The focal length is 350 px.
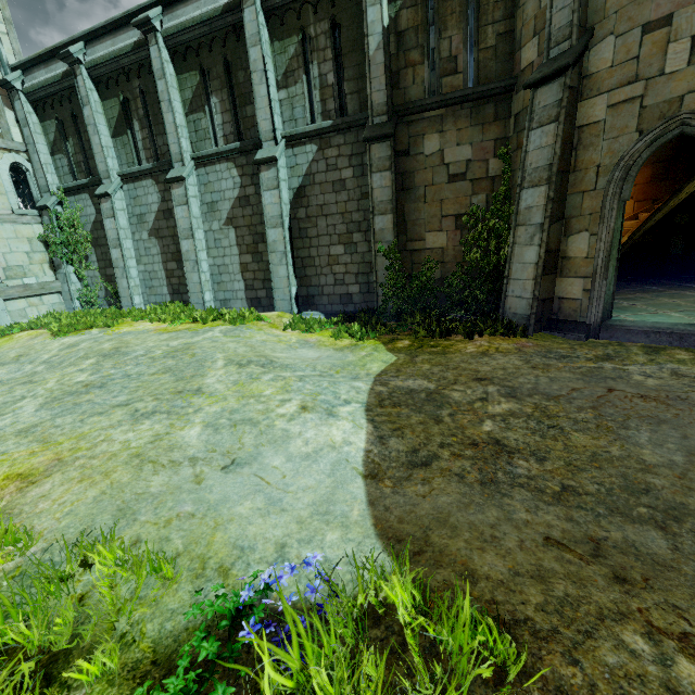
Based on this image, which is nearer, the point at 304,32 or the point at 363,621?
the point at 363,621

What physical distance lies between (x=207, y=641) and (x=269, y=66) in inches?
520

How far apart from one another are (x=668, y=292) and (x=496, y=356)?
8.63 m

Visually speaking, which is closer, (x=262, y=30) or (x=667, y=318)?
(x=667, y=318)

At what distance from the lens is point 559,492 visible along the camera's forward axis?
3141 millimetres

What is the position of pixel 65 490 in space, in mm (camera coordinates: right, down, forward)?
(-2588, 1311, 3191)

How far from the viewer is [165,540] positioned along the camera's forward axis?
2.72 meters

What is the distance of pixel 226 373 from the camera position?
594 centimetres

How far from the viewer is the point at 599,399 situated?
4.72m

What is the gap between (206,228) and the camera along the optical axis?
1281 cm

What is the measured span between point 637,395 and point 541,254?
3.90 m

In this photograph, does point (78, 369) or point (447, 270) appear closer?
point (78, 369)

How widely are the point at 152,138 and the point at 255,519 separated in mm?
14964

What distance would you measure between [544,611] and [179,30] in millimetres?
15917

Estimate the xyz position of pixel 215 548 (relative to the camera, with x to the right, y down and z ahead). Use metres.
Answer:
(-1.02, 1.56, 2.68)

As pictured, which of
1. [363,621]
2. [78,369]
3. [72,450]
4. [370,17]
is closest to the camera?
[363,621]

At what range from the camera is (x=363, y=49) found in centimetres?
962

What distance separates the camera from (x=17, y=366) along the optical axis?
8.98 m

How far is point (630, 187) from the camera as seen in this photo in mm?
6840

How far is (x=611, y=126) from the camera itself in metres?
6.73

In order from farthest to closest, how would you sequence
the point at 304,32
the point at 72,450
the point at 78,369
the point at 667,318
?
the point at 304,32
the point at 667,318
the point at 78,369
the point at 72,450

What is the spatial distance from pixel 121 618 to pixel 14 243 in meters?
18.2

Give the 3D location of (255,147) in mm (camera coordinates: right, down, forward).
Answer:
(-3012, -6576, 11406)
